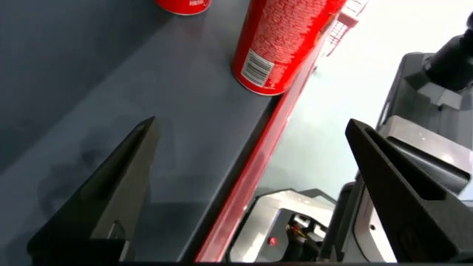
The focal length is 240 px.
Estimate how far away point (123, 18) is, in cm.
24.7
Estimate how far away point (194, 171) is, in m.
0.195
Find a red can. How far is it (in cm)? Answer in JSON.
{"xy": [286, 24], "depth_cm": 17.5}
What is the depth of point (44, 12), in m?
0.231
